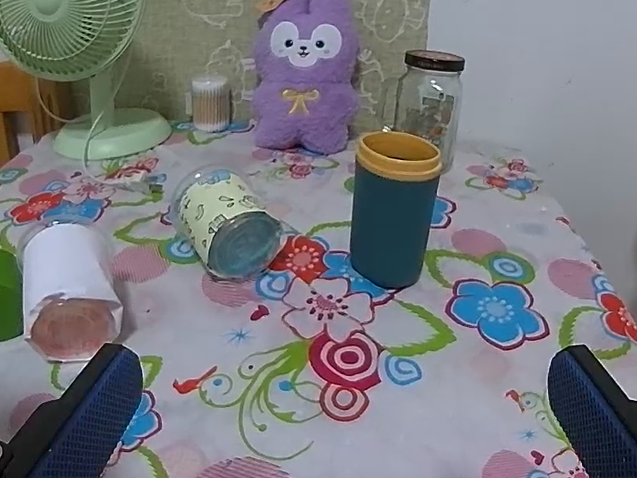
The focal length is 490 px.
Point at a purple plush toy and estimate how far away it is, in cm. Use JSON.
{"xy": [307, 42], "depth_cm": 59.8}
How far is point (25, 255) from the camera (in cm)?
27.8
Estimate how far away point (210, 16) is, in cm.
65.8
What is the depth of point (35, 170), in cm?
53.2
